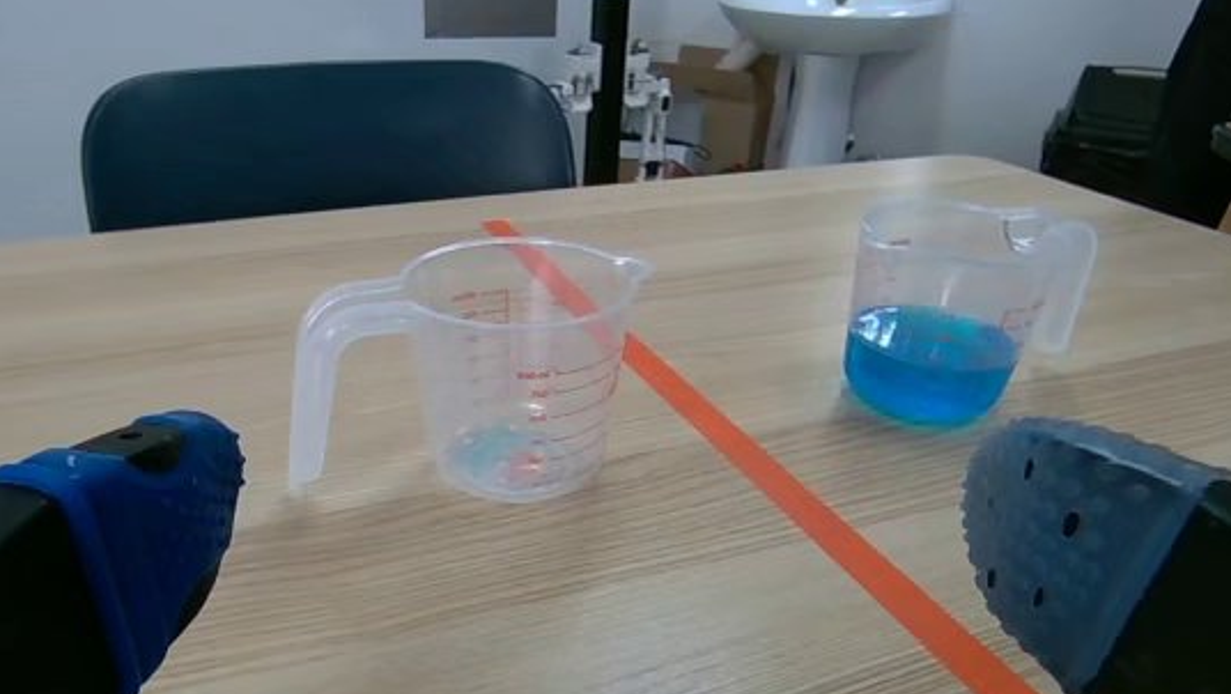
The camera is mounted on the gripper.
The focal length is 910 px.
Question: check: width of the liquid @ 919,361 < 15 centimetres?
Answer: Yes.

